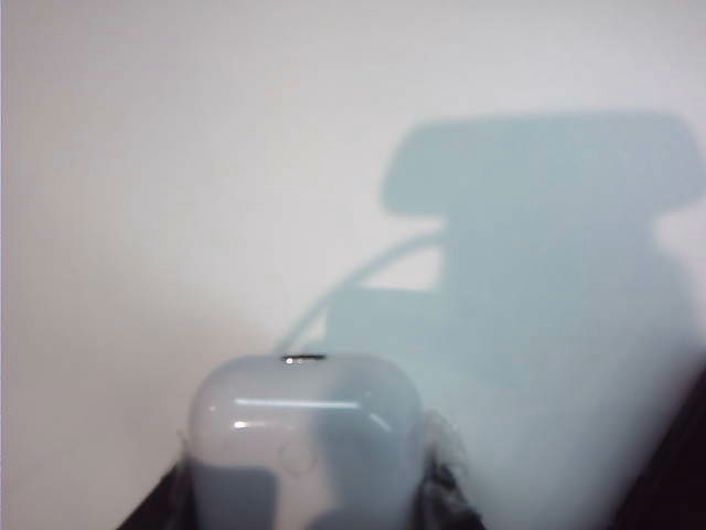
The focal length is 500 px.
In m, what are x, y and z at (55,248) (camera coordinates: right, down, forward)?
(-0.127, -0.006, 0.211)

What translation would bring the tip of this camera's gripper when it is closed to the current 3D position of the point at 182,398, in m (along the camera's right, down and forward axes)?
(-0.053, 0.010, 0.082)

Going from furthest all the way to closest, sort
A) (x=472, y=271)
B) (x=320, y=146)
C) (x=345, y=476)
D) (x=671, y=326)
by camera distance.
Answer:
(x=320, y=146) → (x=472, y=271) → (x=671, y=326) → (x=345, y=476)

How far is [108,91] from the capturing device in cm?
21.1

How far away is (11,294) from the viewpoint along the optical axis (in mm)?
219

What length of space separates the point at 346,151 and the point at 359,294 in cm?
4.7

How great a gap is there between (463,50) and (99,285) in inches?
6.30

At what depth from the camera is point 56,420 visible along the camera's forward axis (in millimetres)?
200

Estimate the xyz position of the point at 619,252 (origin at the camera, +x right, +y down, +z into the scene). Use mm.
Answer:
(67, -3, 130)

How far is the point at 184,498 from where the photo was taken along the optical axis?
0.082 metres

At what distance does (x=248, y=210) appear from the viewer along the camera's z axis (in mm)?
176

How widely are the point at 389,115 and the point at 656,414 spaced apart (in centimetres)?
11.1

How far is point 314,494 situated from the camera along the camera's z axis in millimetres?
84

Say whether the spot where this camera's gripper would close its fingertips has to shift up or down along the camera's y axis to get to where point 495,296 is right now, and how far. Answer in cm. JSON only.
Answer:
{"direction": "up", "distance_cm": 2.8}

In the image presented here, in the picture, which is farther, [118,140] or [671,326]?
[118,140]

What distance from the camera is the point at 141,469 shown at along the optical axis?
0.181 m

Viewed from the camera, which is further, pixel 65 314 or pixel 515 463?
pixel 65 314

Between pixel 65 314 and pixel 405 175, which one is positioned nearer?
pixel 405 175

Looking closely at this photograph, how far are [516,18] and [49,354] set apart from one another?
21.2 centimetres

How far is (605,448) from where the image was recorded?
0.126 meters

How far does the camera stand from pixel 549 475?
5.11 inches

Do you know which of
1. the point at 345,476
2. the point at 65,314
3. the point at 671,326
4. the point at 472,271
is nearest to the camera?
the point at 345,476

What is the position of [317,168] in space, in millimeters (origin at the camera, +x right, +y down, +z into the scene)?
(-14, -32, 168)

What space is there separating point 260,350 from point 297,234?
41 mm

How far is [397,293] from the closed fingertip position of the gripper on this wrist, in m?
0.066

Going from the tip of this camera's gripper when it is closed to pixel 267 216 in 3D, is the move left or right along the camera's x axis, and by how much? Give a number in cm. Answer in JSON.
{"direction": "left", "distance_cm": 2.3}
